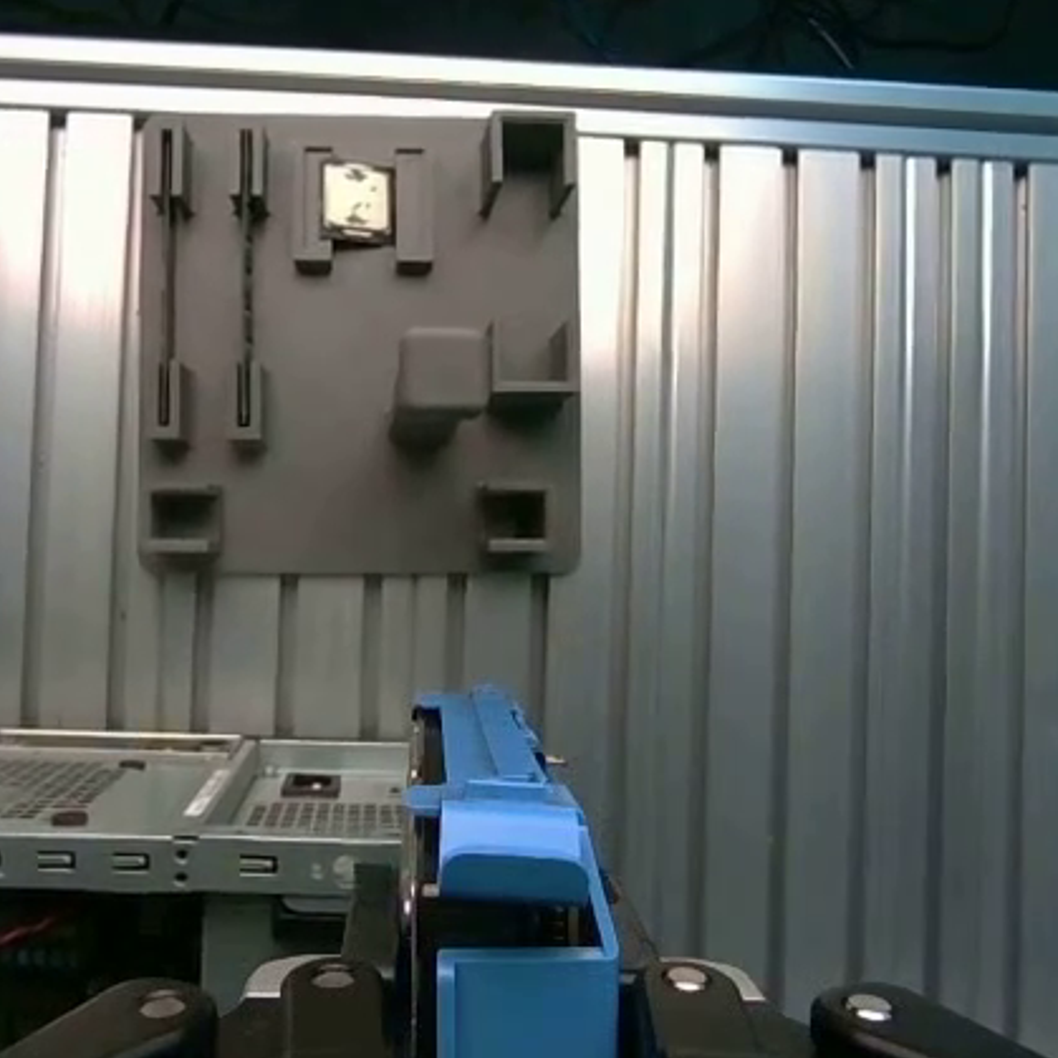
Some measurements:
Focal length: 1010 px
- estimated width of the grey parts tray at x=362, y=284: 19.8 cm
